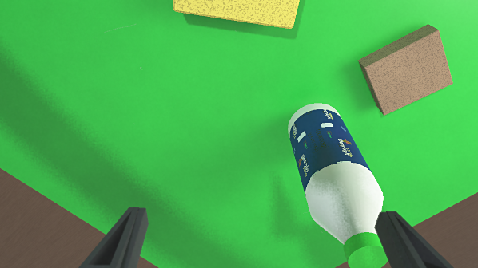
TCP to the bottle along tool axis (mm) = 144
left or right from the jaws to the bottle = right
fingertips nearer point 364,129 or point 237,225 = point 364,129
